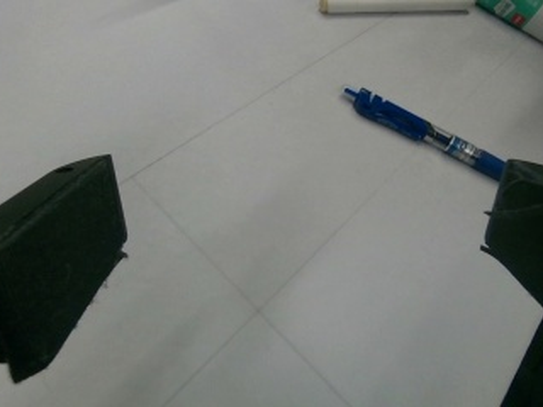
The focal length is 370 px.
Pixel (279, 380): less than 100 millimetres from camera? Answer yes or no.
No.
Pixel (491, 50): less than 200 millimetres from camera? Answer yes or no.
No.
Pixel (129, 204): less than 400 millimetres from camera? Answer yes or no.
Yes.
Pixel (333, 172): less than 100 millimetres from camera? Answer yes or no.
No.
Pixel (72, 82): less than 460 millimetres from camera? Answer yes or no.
Yes.
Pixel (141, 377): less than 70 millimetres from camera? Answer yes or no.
No.
